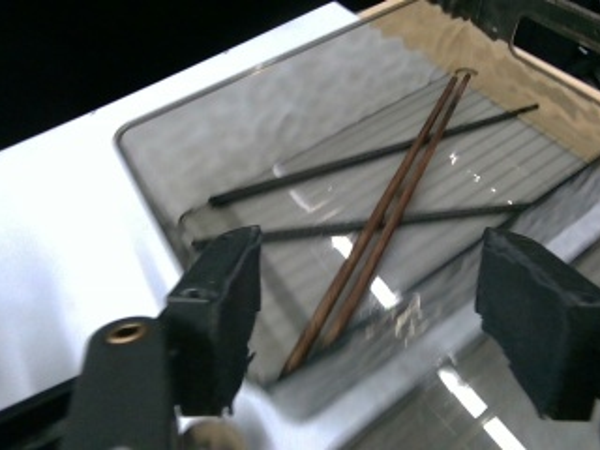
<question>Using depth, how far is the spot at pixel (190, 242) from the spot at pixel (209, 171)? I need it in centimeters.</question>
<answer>roughly 4.6cm</answer>
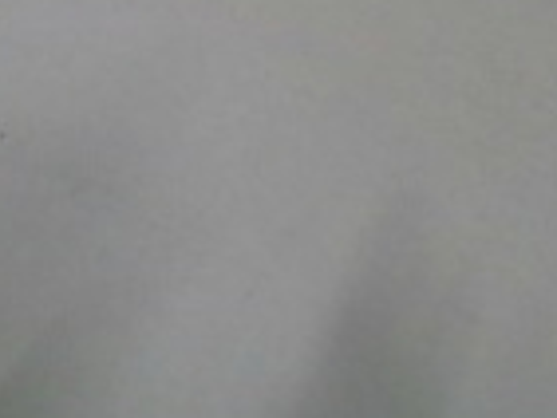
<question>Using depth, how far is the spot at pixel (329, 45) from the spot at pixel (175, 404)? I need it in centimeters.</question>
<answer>roughly 8.9cm</answer>
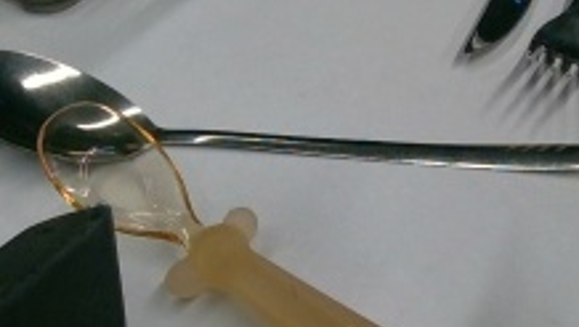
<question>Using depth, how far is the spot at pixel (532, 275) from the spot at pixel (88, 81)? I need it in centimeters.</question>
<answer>roughly 13.5cm</answer>
